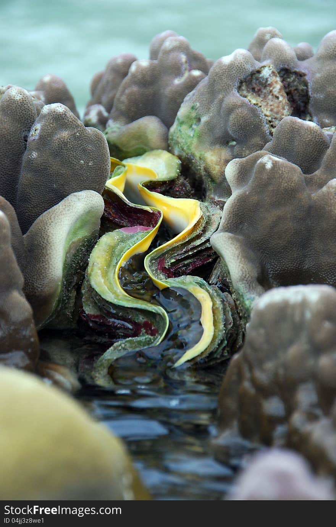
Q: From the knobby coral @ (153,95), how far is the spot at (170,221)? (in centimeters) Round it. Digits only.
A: 12
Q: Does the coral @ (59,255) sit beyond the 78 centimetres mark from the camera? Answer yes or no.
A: no
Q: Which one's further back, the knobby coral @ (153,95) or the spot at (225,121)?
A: knobby coral @ (153,95)
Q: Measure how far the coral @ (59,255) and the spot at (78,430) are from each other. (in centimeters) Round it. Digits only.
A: 13
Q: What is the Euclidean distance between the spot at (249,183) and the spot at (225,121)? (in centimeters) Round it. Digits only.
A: 7
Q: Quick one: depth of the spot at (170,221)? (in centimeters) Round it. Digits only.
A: 43
